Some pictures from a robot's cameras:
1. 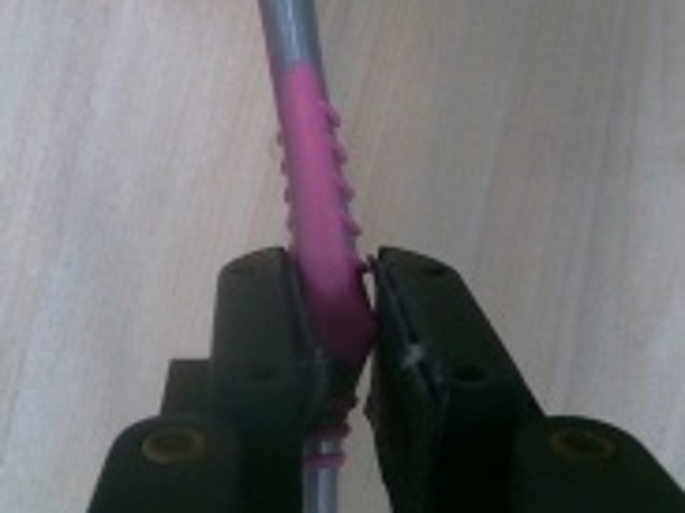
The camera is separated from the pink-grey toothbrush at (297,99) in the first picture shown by 0.094 m.
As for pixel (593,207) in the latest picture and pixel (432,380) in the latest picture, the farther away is pixel (593,207) in the latest picture.
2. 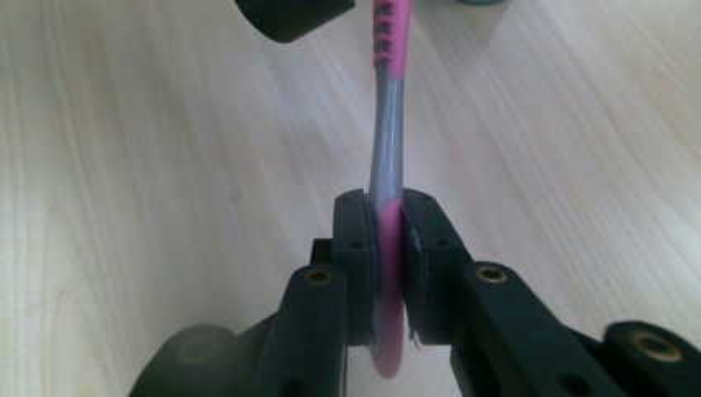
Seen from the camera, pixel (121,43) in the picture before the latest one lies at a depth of 0.158 m.
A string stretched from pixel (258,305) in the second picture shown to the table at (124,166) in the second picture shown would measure 0.096 m.
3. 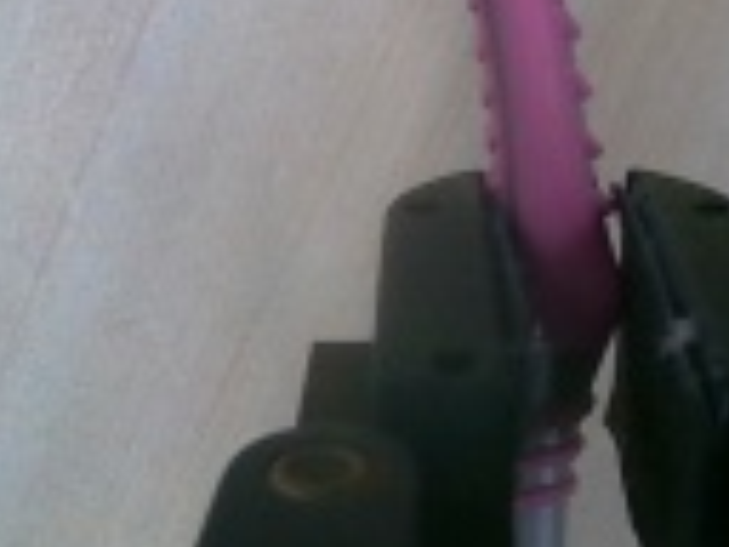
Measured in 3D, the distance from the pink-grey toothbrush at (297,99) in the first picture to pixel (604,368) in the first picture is 0.106 m.
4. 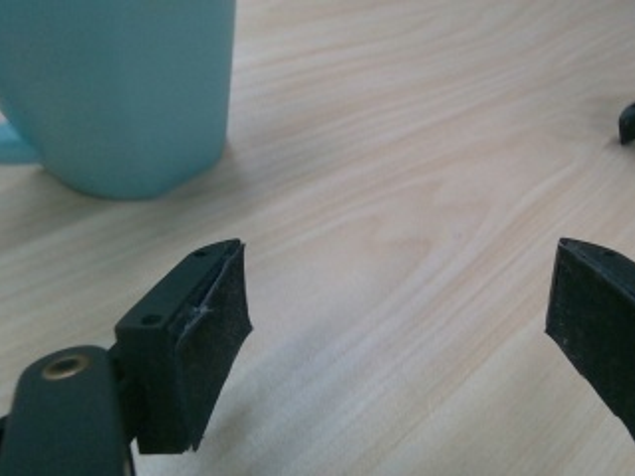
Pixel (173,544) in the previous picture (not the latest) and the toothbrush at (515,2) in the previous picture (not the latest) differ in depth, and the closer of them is the toothbrush at (515,2) in the previous picture (not the latest).
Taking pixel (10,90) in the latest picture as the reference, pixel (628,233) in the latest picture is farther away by 0.069 m.
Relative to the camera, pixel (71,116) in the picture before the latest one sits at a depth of 0.148 m.
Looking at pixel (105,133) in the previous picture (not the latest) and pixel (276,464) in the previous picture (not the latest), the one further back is pixel (105,133) in the previous picture (not the latest).
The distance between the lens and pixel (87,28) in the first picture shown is 0.157 m.
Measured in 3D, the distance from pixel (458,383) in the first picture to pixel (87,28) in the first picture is 0.116 m.
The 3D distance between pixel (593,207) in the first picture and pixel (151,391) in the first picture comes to 0.097 m.
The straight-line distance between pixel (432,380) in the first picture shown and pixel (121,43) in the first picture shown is 0.109 m.
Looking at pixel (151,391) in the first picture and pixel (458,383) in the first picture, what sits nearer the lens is pixel (458,383) in the first picture.
